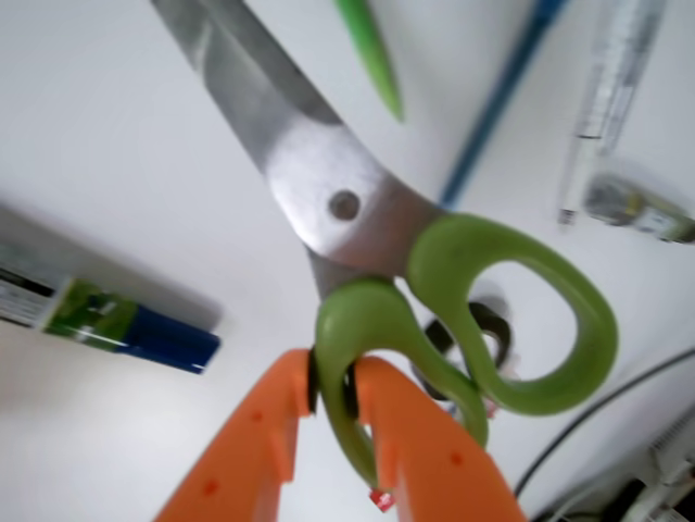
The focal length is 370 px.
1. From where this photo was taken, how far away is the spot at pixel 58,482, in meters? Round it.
Roughly 0.16m
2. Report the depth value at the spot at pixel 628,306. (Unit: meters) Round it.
Roughly 0.29m
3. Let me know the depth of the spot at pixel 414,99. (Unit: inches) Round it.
Roughly 6in
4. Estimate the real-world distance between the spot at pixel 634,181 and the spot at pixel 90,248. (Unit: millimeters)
Roughly 277mm
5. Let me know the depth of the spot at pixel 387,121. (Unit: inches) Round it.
Roughly 6in
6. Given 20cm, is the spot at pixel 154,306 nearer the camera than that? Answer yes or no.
Yes
